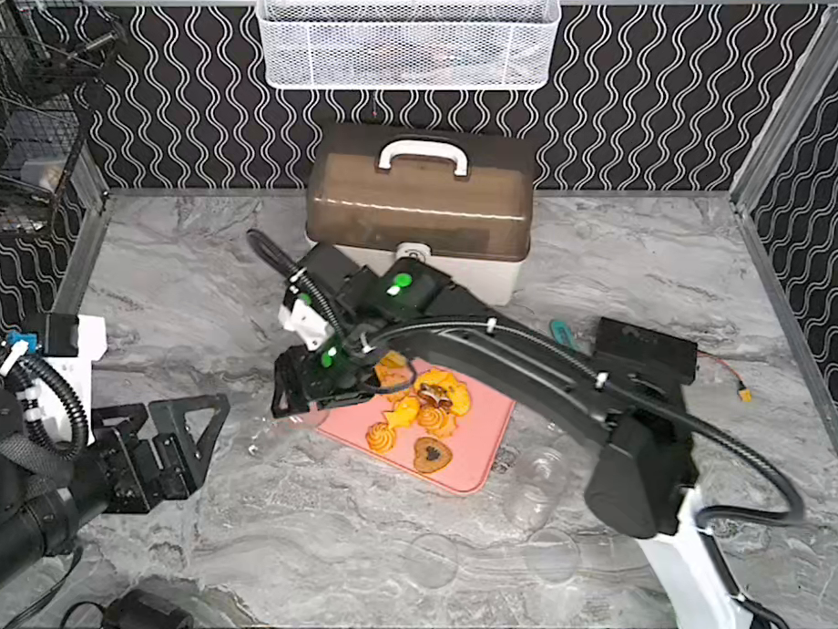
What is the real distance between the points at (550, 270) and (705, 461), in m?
0.360
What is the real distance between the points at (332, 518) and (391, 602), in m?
0.123
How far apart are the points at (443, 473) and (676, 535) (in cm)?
38.2
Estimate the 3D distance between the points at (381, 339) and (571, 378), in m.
0.159
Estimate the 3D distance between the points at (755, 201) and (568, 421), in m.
0.914
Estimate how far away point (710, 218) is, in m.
1.194
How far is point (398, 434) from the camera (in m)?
0.934
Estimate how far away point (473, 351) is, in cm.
56.8
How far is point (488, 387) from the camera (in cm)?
57.3
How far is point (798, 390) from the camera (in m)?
0.984
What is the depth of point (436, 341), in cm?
57.0
